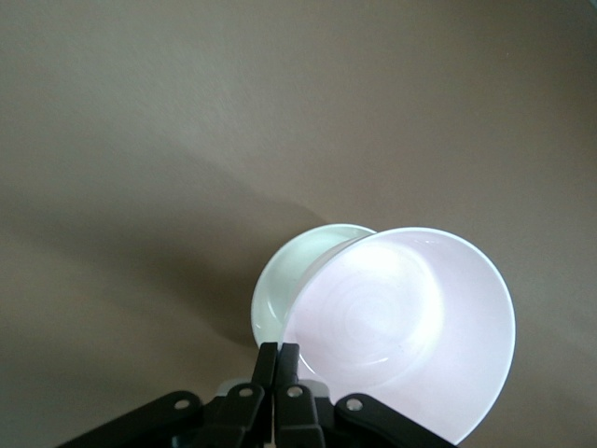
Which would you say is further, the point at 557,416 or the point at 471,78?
the point at 557,416

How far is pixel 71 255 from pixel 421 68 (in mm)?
300

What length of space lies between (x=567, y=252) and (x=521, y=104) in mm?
153

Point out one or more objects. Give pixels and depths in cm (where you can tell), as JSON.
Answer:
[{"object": "pink bowl", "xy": [409, 326], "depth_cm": 21.2}, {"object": "white bowl", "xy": [289, 279]}]

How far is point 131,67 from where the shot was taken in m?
0.24

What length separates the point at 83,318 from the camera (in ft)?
0.85

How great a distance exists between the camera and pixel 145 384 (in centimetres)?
27.6

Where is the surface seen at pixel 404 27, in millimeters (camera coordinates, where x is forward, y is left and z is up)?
(283, -81, 158)

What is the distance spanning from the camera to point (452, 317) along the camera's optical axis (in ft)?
0.66

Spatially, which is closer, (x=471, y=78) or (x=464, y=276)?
(x=464, y=276)

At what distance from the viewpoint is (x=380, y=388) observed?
208 mm

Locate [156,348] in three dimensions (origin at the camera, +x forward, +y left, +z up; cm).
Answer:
(27.4, 11.1, -9.2)

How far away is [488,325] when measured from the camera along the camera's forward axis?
0.606ft

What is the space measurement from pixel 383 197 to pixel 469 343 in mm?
140

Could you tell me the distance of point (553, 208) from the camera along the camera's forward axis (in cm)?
34.0

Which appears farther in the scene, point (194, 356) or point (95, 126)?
point (194, 356)

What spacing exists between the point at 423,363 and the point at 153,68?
0.26 meters

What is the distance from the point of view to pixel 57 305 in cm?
25.3
